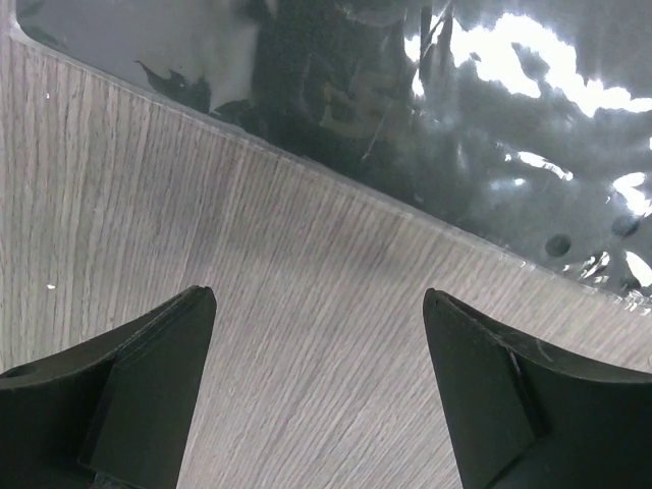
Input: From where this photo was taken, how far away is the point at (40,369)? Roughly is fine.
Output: Roughly 71 mm
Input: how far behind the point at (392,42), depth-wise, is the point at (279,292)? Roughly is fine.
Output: Roughly 47 mm
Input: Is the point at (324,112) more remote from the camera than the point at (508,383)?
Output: Yep
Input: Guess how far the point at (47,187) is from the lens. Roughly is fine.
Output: Roughly 154 mm
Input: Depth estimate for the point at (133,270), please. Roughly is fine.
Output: Roughly 170 mm
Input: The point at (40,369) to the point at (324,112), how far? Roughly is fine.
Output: Roughly 105 mm
